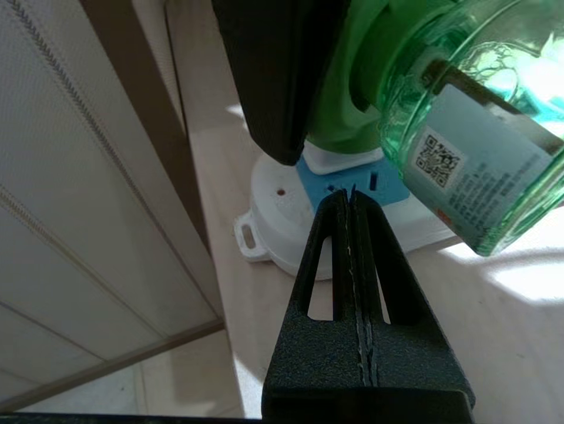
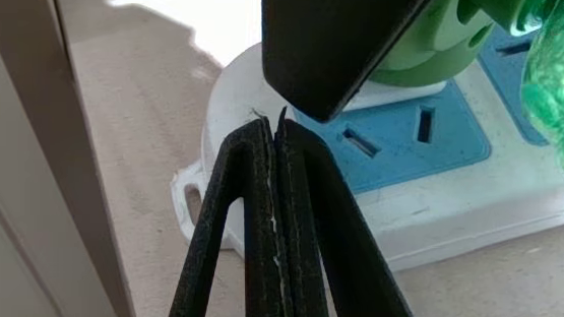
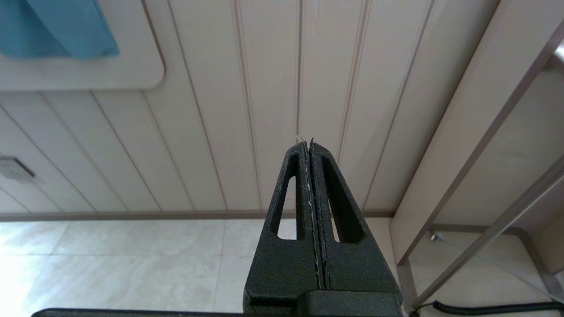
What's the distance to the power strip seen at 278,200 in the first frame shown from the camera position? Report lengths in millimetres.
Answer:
156 mm.
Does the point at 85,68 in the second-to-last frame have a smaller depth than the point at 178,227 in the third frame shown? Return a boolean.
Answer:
True
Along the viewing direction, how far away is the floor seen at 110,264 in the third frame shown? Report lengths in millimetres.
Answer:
964 mm.
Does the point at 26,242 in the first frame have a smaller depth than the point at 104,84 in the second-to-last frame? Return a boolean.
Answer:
False
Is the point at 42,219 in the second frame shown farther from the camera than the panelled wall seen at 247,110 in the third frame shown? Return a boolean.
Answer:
False
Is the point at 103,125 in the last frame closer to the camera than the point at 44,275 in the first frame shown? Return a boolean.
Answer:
False
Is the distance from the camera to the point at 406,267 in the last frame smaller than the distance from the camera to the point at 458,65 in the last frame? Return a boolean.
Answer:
False
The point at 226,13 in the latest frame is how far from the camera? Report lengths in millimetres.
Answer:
549 mm.
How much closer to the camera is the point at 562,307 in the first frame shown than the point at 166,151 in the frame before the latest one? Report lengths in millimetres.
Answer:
54 mm.
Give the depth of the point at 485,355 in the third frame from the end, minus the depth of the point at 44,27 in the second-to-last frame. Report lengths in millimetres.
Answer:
-78 mm.
